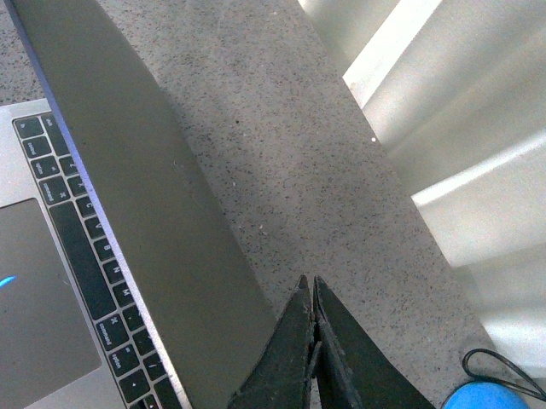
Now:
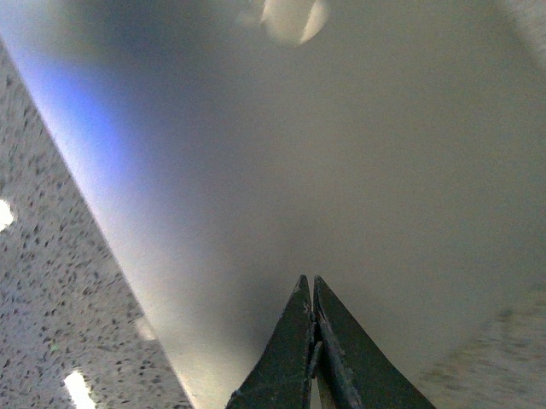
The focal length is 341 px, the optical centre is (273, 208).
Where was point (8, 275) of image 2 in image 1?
out of view
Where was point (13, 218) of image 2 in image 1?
out of view
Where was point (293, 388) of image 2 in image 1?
on the gripper
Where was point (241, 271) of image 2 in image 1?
out of view
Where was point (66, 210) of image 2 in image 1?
out of view
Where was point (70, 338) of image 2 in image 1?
out of view
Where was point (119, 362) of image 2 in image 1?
out of view
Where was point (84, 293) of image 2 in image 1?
out of view
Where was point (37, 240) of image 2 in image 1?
out of view
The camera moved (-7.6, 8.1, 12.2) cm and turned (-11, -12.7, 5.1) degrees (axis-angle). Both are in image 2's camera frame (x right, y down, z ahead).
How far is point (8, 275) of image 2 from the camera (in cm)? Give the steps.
In image 1: out of view, so can't triangulate
Depth: about 13.3 cm
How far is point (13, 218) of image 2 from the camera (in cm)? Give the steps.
In image 1: out of view, so can't triangulate
Depth: about 13.6 cm
